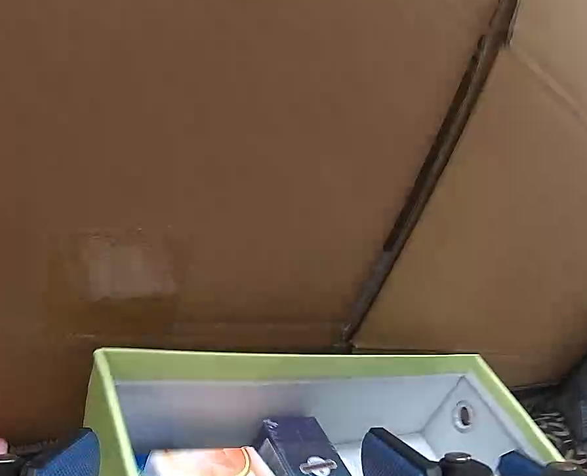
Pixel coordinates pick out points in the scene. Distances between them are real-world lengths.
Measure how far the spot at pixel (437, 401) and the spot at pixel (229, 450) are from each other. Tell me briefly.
Around 17.8 cm, point to point.

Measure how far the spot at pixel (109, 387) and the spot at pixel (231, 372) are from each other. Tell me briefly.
Around 7.2 cm, point to point.

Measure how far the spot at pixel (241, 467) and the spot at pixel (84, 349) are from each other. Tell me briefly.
Around 10.4 cm, point to point.

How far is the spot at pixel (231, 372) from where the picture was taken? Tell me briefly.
Roughly 24.3 cm.

